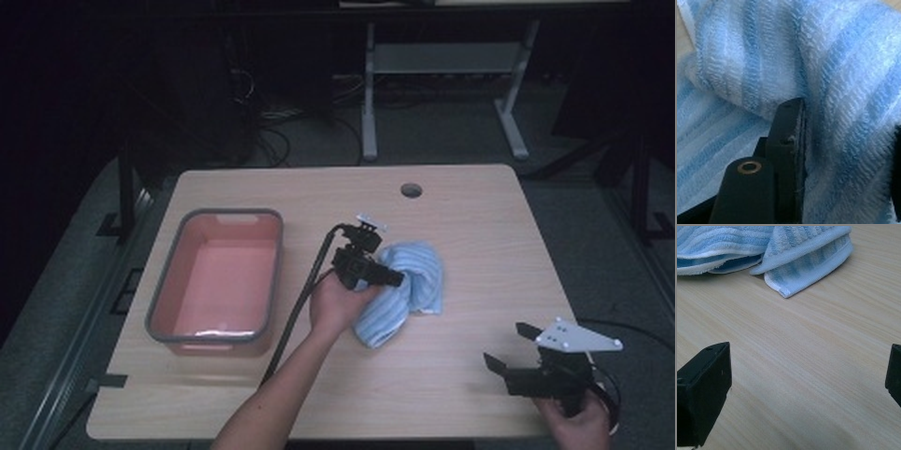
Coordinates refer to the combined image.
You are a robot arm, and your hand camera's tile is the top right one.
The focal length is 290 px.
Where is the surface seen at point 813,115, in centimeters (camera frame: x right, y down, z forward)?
(0.8, 0.1, 9.7)

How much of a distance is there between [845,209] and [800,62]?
51 mm

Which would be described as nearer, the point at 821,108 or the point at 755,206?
the point at 755,206

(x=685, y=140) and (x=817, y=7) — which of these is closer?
(x=817, y=7)

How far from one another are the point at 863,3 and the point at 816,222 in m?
0.076

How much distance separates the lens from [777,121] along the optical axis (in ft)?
0.284

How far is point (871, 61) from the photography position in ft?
0.281

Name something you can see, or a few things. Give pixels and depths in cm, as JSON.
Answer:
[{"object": "towel", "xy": [821, 30], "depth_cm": 8.9}]

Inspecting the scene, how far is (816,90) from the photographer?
92 mm

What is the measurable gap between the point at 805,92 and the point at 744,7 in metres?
0.039

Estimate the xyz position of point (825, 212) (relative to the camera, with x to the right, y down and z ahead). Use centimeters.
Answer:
(1.2, 3.3, 9.5)

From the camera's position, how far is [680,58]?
6.69 inches

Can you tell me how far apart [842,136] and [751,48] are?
1.97 inches

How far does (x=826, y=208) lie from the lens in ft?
0.310

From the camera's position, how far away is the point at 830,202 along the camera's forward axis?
93 mm

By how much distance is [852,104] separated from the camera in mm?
85

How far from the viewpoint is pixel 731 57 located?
0.366ft

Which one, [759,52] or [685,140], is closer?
[759,52]
